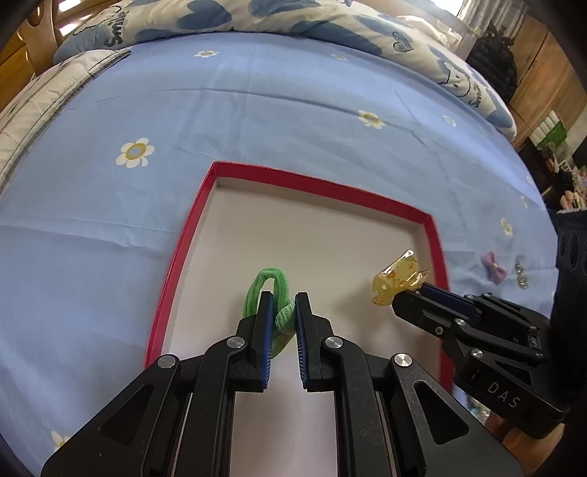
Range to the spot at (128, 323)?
About 125 mm from the camera.

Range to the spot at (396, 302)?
About 129 mm from the camera.

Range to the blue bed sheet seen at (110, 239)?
About 148 mm from the camera.

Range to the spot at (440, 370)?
About 133 mm from the camera.

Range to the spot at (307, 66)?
About 343 mm from the camera.

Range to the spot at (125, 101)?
About 229 mm from the camera.

